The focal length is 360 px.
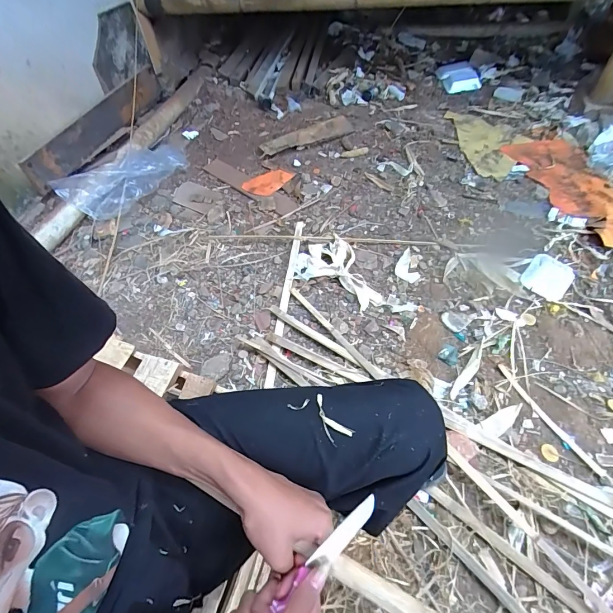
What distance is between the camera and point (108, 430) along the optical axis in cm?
35.2

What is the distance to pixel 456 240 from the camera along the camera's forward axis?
4.013 feet

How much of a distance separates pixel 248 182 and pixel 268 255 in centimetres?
39.1

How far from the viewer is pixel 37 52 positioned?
1.238 metres

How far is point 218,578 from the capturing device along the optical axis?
390 millimetres

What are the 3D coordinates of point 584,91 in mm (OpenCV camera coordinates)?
(1198, -928, 1573)

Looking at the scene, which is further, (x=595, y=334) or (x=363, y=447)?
(x=595, y=334)

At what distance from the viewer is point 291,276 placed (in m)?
1.134

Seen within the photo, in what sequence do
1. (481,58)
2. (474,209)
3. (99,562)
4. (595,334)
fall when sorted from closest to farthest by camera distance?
(99,562) < (595,334) < (474,209) < (481,58)

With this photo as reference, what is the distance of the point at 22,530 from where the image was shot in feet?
0.740

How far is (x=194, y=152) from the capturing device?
1.562m

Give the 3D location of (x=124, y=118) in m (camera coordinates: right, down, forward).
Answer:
(-0.788, -0.810, 1.521)

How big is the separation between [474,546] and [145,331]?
96.4cm

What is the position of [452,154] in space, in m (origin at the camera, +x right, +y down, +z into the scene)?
(0.607, -0.636, 1.509)

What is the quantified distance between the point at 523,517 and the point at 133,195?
1.512 m

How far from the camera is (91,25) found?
1393mm

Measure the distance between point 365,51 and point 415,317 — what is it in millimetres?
1591

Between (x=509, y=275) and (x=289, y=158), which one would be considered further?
(x=289, y=158)

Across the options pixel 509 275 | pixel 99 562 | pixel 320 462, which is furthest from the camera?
pixel 509 275

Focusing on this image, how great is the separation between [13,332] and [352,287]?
3.051ft

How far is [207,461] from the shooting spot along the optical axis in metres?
0.344

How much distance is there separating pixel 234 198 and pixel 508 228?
3.270ft

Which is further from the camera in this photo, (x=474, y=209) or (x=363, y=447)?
(x=474, y=209)
